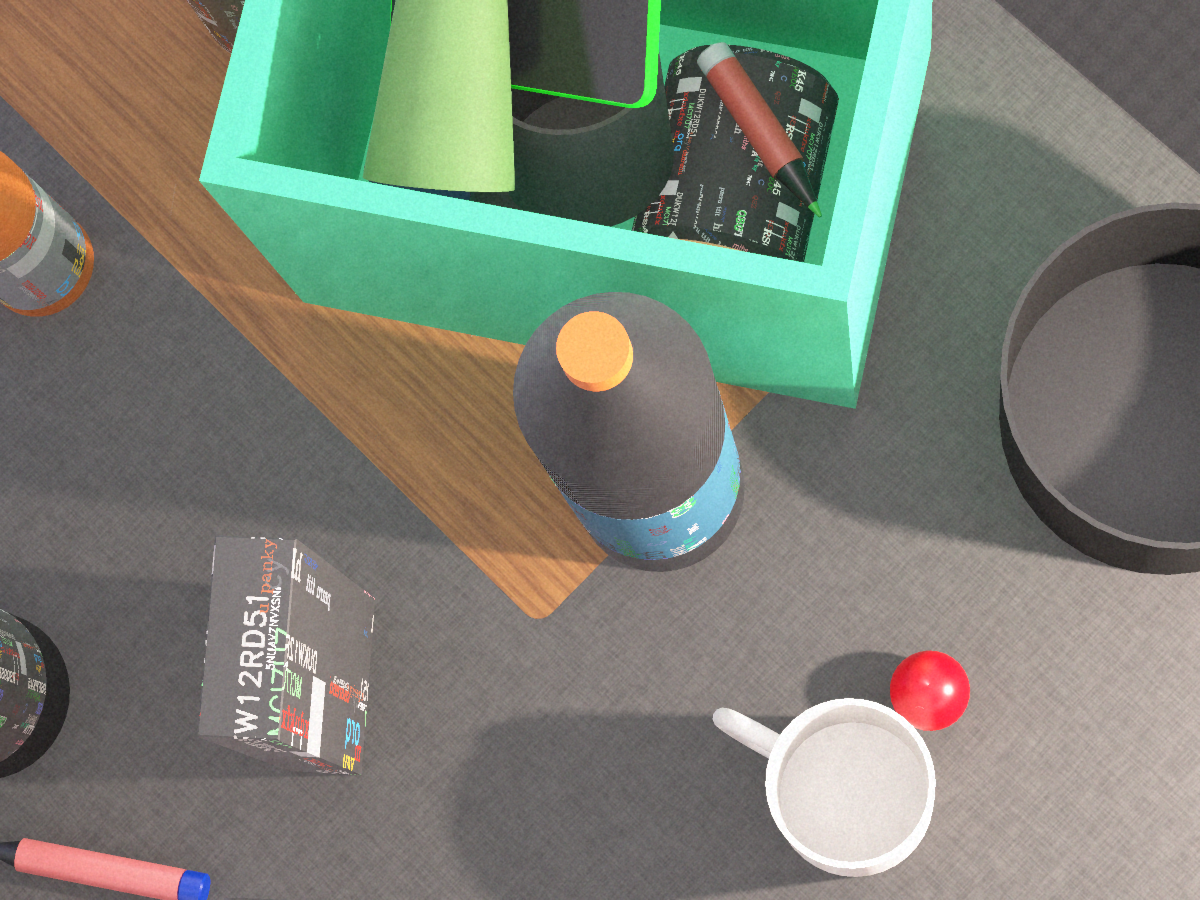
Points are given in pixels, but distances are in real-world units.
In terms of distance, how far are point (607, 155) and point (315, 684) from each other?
28.7 cm

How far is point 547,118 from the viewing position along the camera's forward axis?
136.7 cm

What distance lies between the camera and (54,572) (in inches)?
56.31

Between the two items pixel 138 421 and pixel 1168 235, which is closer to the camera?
pixel 1168 235

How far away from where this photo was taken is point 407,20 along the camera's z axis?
123.1 centimetres

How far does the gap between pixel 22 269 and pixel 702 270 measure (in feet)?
1.280

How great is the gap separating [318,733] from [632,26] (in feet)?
1.197

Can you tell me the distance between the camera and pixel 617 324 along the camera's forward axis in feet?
3.612

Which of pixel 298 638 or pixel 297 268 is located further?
pixel 297 268

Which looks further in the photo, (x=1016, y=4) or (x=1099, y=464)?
(x=1016, y=4)

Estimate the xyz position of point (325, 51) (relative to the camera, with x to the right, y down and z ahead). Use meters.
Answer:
(-0.136, -0.198, 1.342)

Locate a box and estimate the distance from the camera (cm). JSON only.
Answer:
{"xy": [285, 657], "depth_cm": 121.5}

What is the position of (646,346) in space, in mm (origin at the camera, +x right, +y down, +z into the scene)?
(20, -43, 1133)

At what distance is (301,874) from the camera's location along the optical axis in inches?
54.48

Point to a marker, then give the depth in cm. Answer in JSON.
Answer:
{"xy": [757, 121], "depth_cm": 132.2}

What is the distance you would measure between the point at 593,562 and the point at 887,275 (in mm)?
215

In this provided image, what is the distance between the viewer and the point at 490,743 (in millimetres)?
1386

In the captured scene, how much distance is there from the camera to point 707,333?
130.6cm

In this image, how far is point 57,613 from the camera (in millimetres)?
1426
